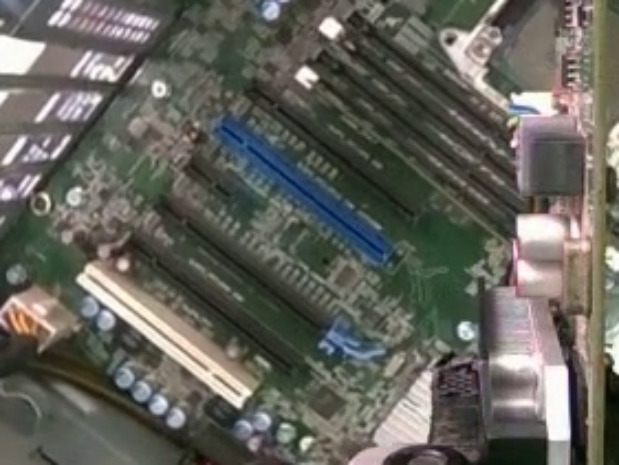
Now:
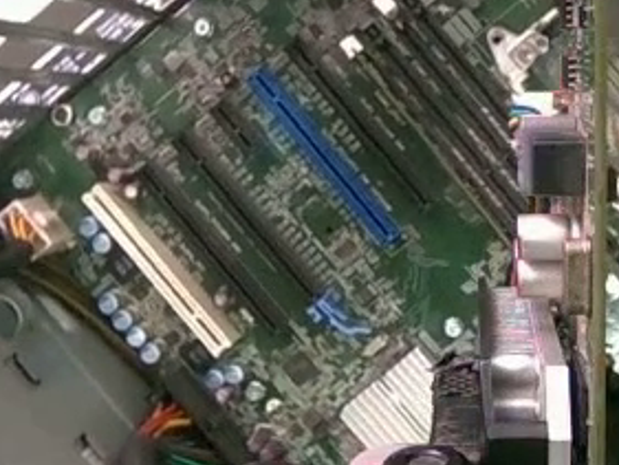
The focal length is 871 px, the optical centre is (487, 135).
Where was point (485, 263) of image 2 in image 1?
[484, 262]
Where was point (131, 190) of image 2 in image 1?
[123, 263]
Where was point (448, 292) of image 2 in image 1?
[453, 297]
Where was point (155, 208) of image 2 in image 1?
[151, 275]
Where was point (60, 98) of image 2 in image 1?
[35, 187]
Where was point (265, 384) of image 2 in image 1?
[294, 424]
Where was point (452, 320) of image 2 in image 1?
[464, 324]
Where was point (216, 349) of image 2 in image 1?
[239, 400]
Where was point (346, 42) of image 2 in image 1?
[301, 74]
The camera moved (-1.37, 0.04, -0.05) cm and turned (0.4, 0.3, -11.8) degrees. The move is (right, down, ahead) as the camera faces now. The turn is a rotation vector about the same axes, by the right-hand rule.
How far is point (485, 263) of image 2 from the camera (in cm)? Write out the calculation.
Same point in image 1: (484, 262)
Lens distortion: small
Corrected for the turn = (484, 262) rotated by (-0.4, -0.3, 11.8) degrees = (453, 264)
Parallax in x = 453 − 485 = -32 px
Pixels from centre = 453 − 487 = -34 px
Depth = (focal length × move right − pixels from centre × move ahead) / parallax = (871 × (-1.37) − (-34) × (-0.05)) / (-32) = (-1193.27 − 1.7) / (-32) = -1194.97 / (-32) = 37.3 cm
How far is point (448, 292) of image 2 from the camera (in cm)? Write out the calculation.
Same point in image 1: (453, 297)
Lens distortion: small
Corrected for the turn = (453, 297) rotated by (-0.4, -0.3, 11.8) degrees = (415, 292)
Parallax in x = 415 − 448 = -33 px
Pixels from centre = 415 − 487 = -72 px
Depth = (focal length × move right − pixels from centre × move ahead) / parallax = (871 × (-1.37) − (-72) × (-0.05)) / (-33) = (-1193.27 − 3.6) / (-33) = -1196.87 / (-33) = 36.3 cm
